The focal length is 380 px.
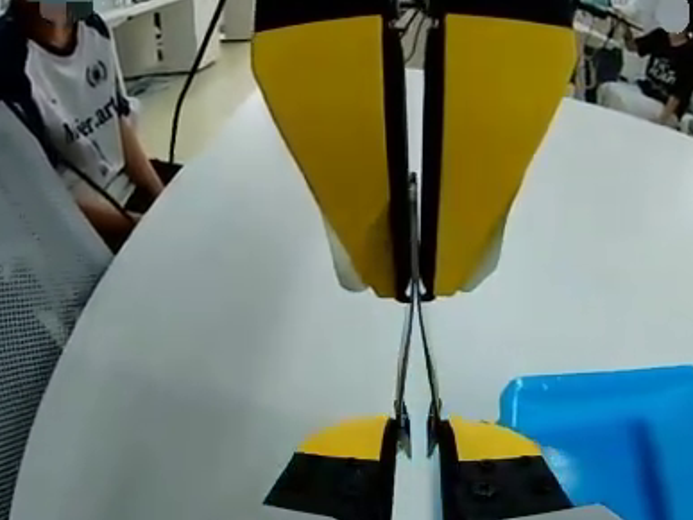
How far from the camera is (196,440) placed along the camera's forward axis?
0.172m

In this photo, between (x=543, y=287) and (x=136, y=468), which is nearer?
(x=136, y=468)

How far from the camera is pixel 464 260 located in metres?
0.061

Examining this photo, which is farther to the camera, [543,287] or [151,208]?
[151,208]

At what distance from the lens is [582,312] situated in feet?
0.729

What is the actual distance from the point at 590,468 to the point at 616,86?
2.139m

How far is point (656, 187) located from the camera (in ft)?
1.125

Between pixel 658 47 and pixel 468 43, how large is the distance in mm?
2174

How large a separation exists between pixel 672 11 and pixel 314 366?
2101mm

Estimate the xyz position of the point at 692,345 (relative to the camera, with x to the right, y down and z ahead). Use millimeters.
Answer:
(254, 69, 191)

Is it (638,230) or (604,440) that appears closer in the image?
(604,440)

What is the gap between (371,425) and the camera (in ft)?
0.318

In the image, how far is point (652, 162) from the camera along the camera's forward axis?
389 mm

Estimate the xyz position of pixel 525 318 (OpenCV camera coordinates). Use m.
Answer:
(0.114, 0.039, 0.222)

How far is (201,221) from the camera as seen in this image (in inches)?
11.51

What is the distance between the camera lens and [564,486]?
0.467ft

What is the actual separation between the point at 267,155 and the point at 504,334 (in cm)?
27.3
